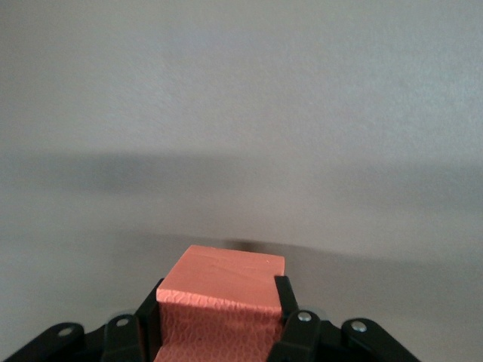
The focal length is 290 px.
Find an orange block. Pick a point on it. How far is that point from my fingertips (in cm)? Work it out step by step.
Where the fingertips would meet: at (224, 288), depth ≈ 16.4 cm
Orange block: at (219, 301), depth ≈ 12.0 cm
Ahead = object depth − fingertip depth = 12.0 − 16.4 = -4.4 cm
Right of the fingertips ≈ 0.1 cm
Down from the fingertips ≈ -1.1 cm
Total distance = √(ahead² + right² + down²) = √((-4.4)² + 0.1² + (-1.1)²) = 4.5 cm
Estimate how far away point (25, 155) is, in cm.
23.8
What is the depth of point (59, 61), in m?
0.22
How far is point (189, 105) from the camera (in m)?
0.21
